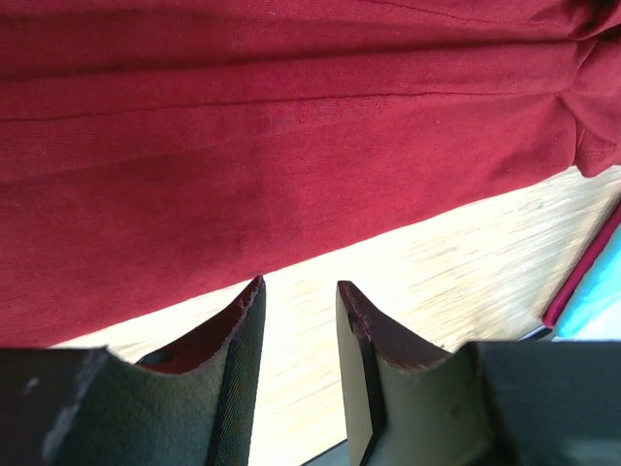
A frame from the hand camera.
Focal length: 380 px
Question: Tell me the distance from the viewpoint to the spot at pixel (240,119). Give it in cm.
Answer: I'd estimate 13.2 centimeters.

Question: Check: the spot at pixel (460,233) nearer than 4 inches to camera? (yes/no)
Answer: no

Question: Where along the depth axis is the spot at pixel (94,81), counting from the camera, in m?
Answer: It's roughly 0.106 meters from the lens.

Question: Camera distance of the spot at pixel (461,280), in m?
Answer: 0.315 meters, roughly.

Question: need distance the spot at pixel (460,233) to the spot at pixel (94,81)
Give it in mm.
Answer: About 237 millimeters apart.

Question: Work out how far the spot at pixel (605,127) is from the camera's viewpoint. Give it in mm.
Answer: It's about 237 millimeters away.

